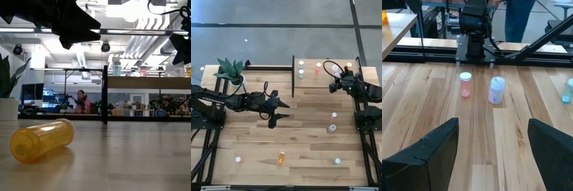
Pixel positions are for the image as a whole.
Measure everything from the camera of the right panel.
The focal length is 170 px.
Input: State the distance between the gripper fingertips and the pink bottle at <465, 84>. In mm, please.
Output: 301 mm
